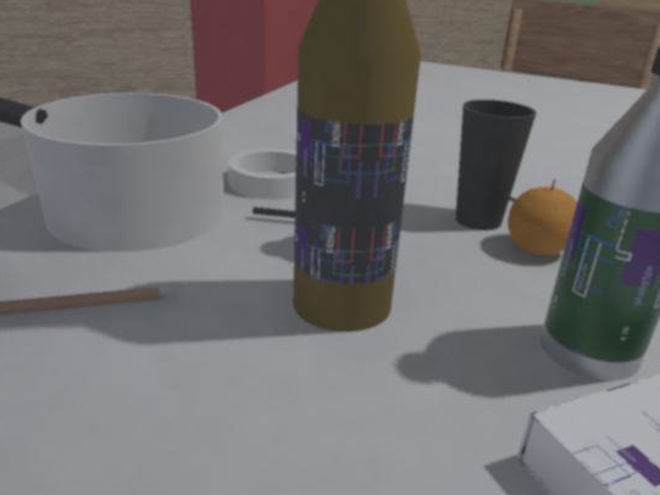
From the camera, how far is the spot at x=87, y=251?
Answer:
519 millimeters.
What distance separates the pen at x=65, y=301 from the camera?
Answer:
435 millimeters.
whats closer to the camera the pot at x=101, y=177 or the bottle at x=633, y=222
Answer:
The bottle.
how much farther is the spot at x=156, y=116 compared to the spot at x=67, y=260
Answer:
129 millimeters.
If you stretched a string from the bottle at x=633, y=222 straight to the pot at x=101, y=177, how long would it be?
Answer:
387 millimeters.
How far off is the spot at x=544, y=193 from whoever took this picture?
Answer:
532 millimeters.
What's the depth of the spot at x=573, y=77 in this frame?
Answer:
1759 millimeters.
